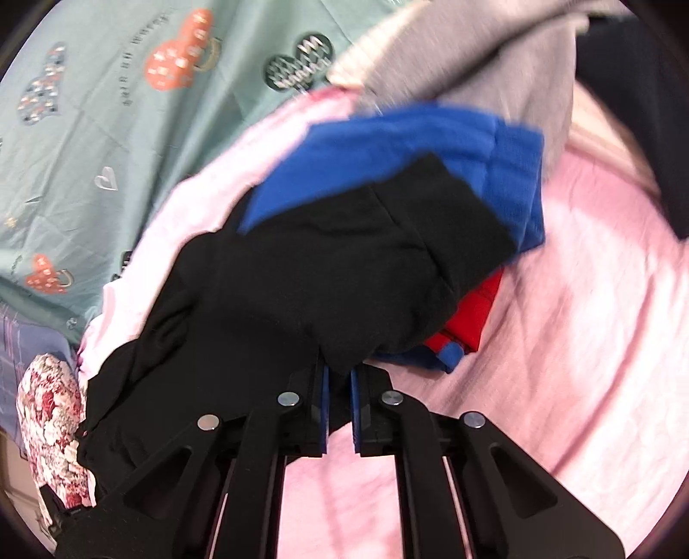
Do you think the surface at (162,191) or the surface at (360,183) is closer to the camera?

The surface at (360,183)

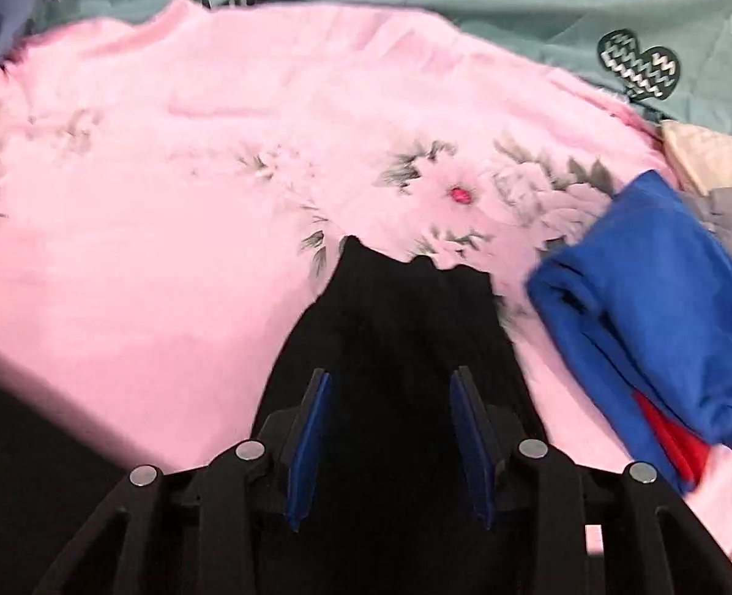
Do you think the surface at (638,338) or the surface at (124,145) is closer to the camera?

The surface at (638,338)

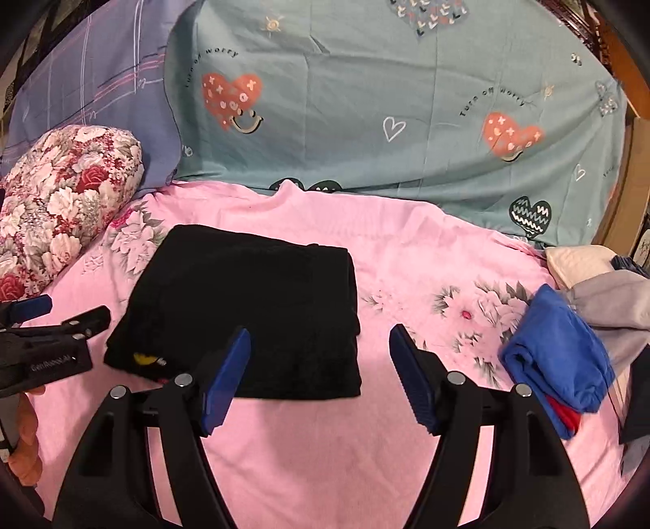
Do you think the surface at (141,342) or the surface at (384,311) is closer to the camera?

The surface at (141,342)

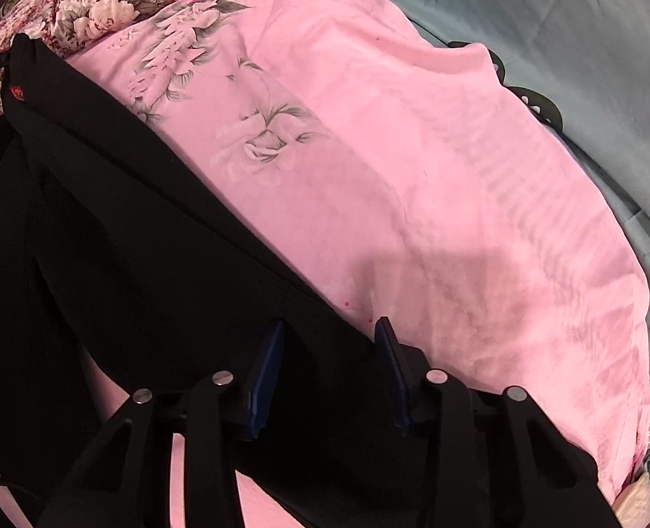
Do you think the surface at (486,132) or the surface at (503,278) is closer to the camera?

The surface at (503,278)

